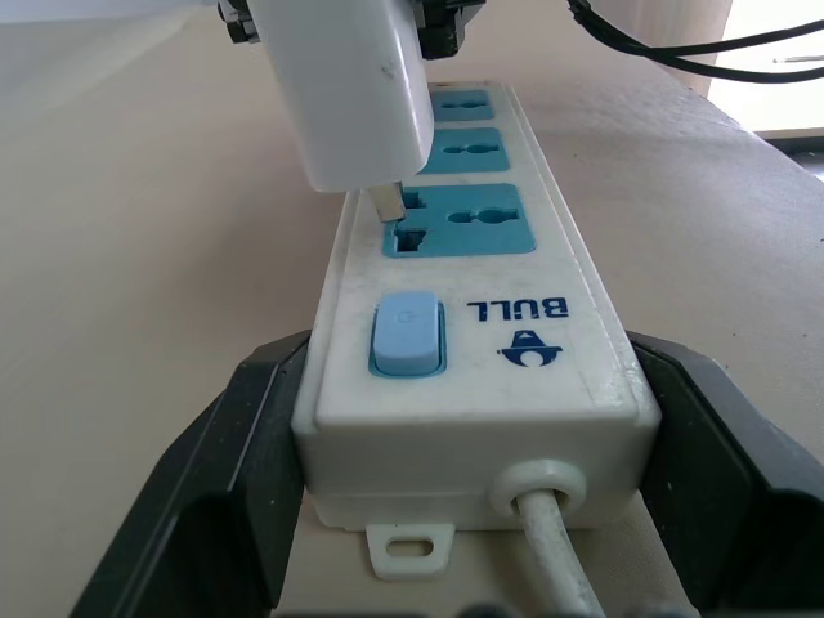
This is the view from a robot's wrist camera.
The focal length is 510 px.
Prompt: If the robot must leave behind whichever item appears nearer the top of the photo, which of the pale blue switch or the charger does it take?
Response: The pale blue switch

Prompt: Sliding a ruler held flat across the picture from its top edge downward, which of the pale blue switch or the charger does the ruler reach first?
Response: The charger

